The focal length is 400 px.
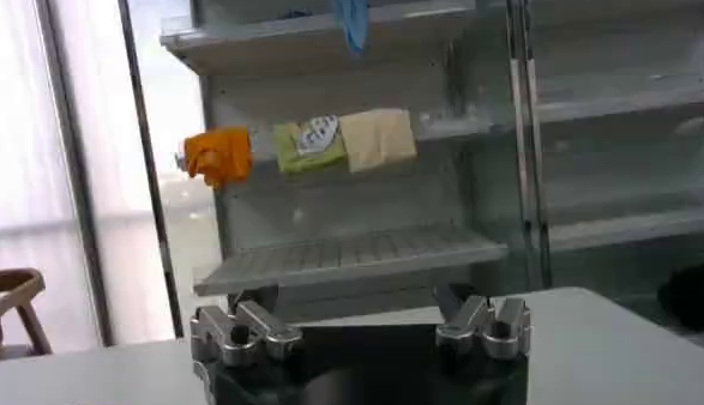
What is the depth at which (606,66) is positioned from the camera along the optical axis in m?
1.43

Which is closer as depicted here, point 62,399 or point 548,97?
point 62,399

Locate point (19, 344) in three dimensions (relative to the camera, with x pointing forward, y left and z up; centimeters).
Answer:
(169.3, 145.4, -62.1)

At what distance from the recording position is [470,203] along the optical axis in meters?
1.46

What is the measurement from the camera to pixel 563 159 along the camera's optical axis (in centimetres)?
143.2

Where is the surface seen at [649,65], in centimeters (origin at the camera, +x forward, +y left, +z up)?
(142.8, -106.7, 49.2)

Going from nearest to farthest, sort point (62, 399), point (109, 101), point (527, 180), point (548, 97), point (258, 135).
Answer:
point (62, 399) < point (527, 180) < point (258, 135) < point (548, 97) < point (109, 101)

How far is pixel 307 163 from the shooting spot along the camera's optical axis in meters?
1.09

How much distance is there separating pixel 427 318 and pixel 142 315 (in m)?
1.65

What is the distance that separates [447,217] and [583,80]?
680 millimetres

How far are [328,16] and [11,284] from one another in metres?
1.67

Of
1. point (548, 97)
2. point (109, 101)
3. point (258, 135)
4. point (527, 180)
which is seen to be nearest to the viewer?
point (527, 180)

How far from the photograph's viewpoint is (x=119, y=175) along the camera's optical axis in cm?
172.1

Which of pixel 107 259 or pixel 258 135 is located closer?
pixel 258 135

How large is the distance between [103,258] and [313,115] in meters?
1.16

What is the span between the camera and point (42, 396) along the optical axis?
464mm

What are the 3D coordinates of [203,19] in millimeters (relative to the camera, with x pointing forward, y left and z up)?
(1473, 555, 680)

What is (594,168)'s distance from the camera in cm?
145.1

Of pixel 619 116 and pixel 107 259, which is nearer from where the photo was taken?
pixel 619 116

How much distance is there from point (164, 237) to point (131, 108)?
968 millimetres

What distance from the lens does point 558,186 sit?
1.44m

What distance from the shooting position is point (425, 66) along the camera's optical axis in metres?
1.47

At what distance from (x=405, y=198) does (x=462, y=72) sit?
1.616 feet
